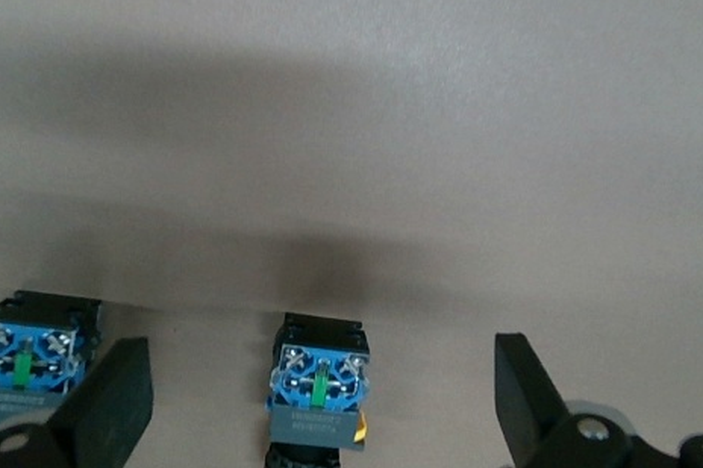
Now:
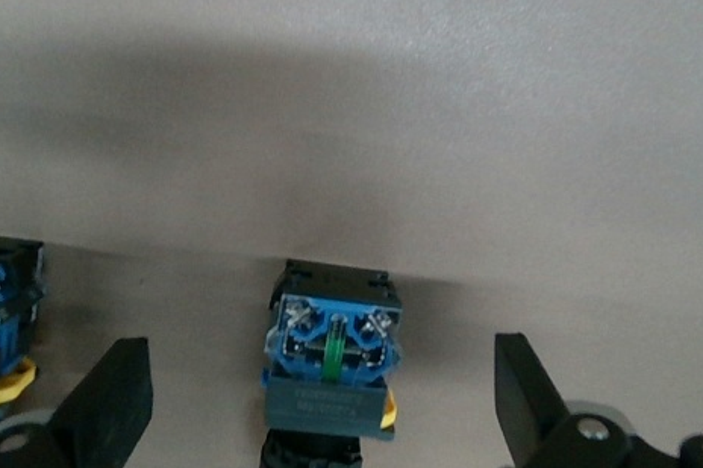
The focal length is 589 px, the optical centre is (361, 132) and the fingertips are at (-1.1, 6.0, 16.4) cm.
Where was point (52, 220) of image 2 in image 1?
[107, 280]
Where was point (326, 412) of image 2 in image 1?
[314, 430]
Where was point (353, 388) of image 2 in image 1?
[334, 412]
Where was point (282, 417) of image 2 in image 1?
[281, 433]
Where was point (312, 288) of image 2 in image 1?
[304, 338]
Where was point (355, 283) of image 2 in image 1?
[336, 334]
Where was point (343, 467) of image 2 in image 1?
out of view
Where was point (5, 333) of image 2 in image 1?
[79, 372]
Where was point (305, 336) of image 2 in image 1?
[300, 374]
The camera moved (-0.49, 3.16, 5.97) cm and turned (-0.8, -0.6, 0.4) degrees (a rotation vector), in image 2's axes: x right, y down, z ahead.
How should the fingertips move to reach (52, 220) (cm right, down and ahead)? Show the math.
In image 1: (107, 280)
Lens distortion: small
Without the rotation = (107, 280) rotated by (0.8, 0.6, -0.4) degrees = (116, 272)
Shift in x = 116 - 52 = 64 px
Pixels from centre = 116 - 361 = -245 px
Depth = (focal length * move right - pixels from centre * move ahead) / shift = (589 * (-0.49) - (-245) * 5.97) / 64 = (-288.61 - (-1462.65)) / 64 = 1174.04 / 64 = 18.3 cm
Right of the camera = (x - centre x) * depth / focal length = (52 - 361) * 18.3 / 589 = -9.6 cm
Down from the camera = (y - centre y) * depth / focal length = (220 - 132) * 18.3 / 589 = 2.7 cm
From the fingertips = (right, down, depth) - fingertips = (-9.6, 2.7, 18.3) - (-1.1, 6.0, 16.4) = (-8.5, -3.3, 1.9) cm
If I closed now, would that point be between the fingertips? no
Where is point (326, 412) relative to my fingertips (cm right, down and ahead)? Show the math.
In image 1: (314, 430)
Lens distortion: small
Without the rotation = (314, 430) rotated by (0.8, 0.6, -0.4) degrees = (323, 420)
Shift in y = 420 - 412 = 8 px, too small to triangulate
Estimated depth ~ 16.0 cm
Right of the camera = (x - centre x) * depth / focal length = (326 - 361) * 16.0 / 589 = -1.0 cm
Down from the camera = (y - centre y) * depth / focal length = (412 - 132) * 16.0 / 589 = 7.6 cm
From the fingertips = (right, down, depth) - fingertips = (-1.0, 7.6, 16.0) - (-1.1, 6.0, 16.4) = (0.1, 1.6, -0.4) cm
If I closed now, would that point be between the fingertips? maybe
